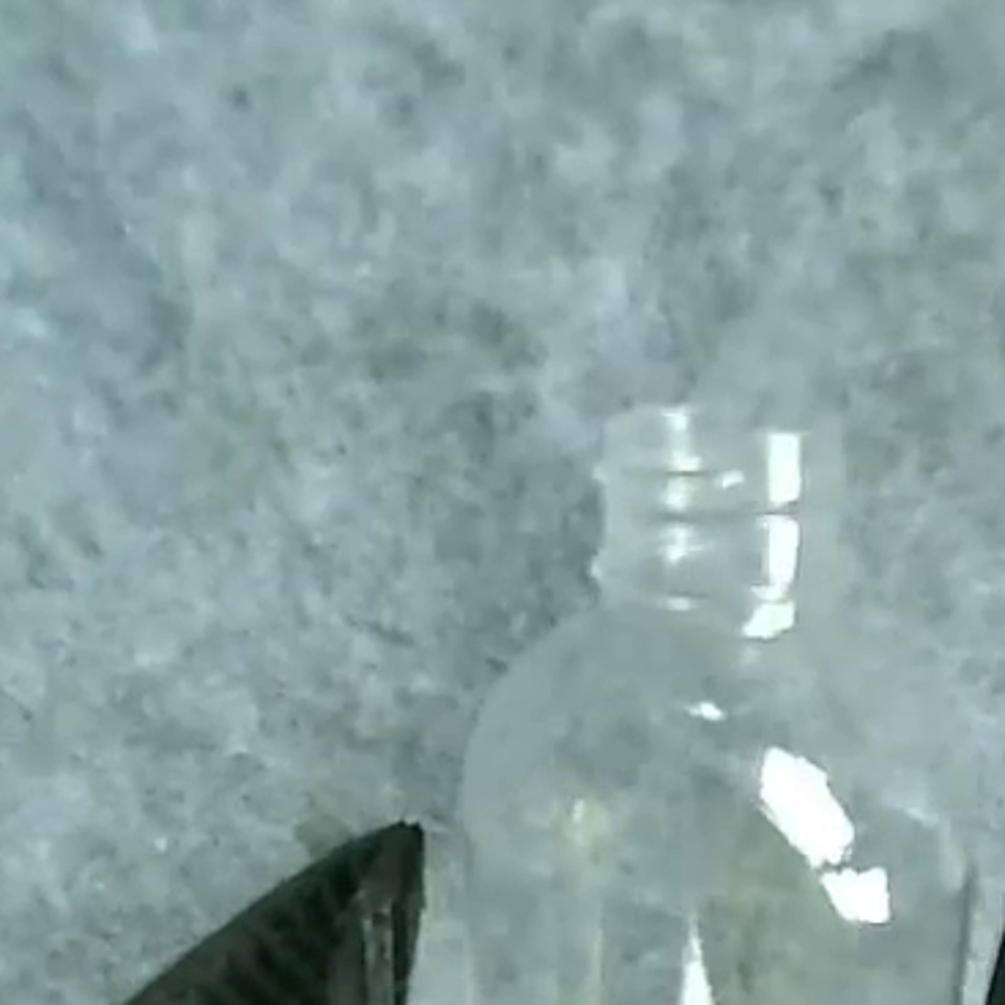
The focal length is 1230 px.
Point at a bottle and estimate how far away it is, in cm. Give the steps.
Position in the image: (718, 888)
Endpoints: (469, 848), (957, 848)
Apparent span = 957 - 469 = 488 px
Physical span ≈ 4.9 cm
Distance from the camera = focal length × physical span / apparent span = 1230 × 4.9 / 488 = 12.4 cm
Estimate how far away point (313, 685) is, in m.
0.117
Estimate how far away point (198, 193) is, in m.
0.103
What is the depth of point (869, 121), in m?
0.104
